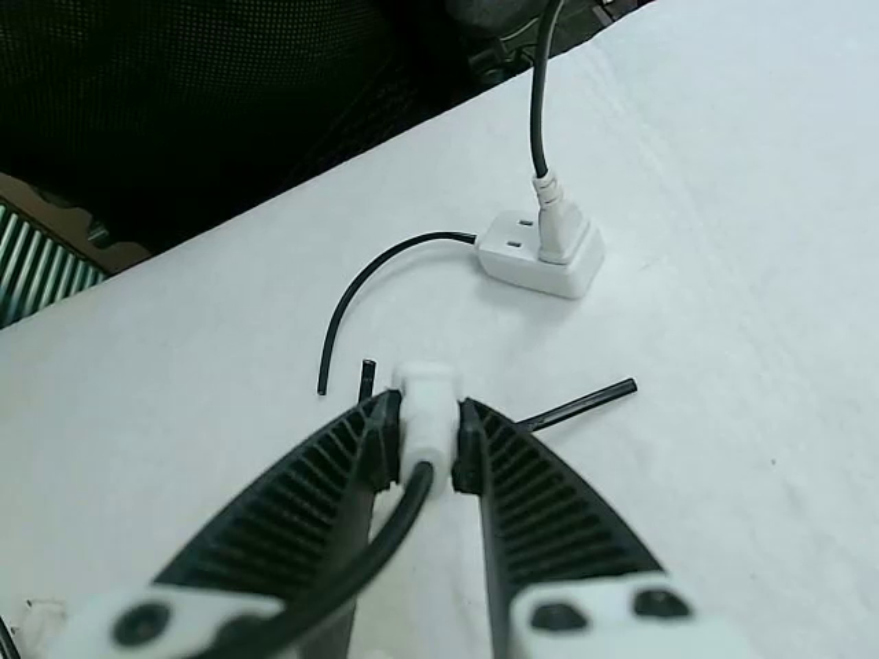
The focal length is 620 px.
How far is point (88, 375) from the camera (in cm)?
38.0
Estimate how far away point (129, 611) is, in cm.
7.3
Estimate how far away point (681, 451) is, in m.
0.212
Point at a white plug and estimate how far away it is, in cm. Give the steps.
Pixel: (423, 386)
Opposite edges: (401, 429), (458, 429)
Apparent span = 458 − 401 = 57 px
Actual span ≈ 1.2 cm
Distance = focal length × actual span ÷ apparent span = 620 × 1.2 ÷ 57 = 13.1 cm
